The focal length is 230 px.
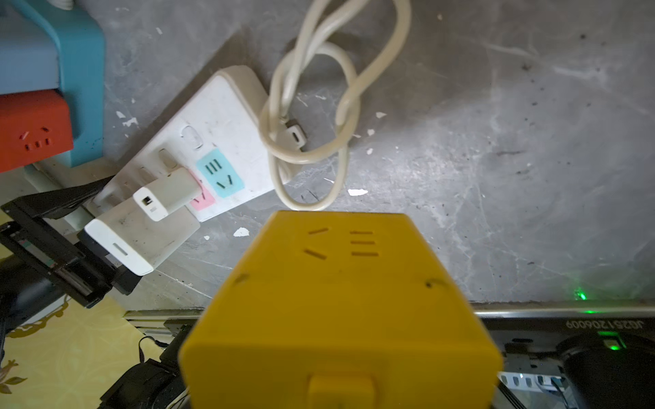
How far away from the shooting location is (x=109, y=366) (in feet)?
1.97

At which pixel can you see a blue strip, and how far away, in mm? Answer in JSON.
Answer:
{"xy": [83, 71], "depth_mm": 192}

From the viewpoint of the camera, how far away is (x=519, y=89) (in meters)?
0.13

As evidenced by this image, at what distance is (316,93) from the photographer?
160 mm

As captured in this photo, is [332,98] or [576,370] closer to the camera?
[332,98]

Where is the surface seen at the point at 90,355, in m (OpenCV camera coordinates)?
(-0.607, 0.349, 0.575)

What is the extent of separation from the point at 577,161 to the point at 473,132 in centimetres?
6.0

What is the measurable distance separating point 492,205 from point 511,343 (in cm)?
13.6

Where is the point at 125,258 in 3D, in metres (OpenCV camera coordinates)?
(-0.171, 0.041, 0.190)

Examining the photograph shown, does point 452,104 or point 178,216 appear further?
point 178,216

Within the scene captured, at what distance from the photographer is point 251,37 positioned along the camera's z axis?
0.504 ft

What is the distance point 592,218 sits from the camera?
14.9 cm

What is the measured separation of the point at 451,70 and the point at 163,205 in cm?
21.4

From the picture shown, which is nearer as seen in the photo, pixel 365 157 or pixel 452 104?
pixel 452 104

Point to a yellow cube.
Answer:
(340, 301)

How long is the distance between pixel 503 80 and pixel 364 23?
0.08 meters

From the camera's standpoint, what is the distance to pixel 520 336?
0.21m

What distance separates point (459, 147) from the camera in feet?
0.49

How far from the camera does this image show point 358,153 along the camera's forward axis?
17.4 cm
